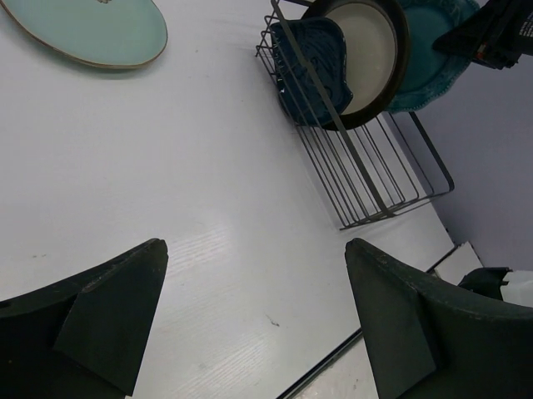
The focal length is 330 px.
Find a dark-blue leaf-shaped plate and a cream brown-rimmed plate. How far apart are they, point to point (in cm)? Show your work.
Dark-blue leaf-shaped plate: at (319, 36), depth ≈ 49.8 cm
Cream brown-rimmed plate: at (104, 33), depth ≈ 43.1 cm
Gap across the image ≈ 29.9 cm
Depth gap = 49.8 − 43.1 = 6.7 cm
Total distance = √(gap across the image² + depth gap²) = √(29.9² + 6.7²) = 30.6 cm
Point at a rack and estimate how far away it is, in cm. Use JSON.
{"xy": [380, 169], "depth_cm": 68.9}
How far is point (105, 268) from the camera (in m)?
0.101
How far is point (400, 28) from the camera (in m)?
0.452
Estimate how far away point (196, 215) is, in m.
0.407
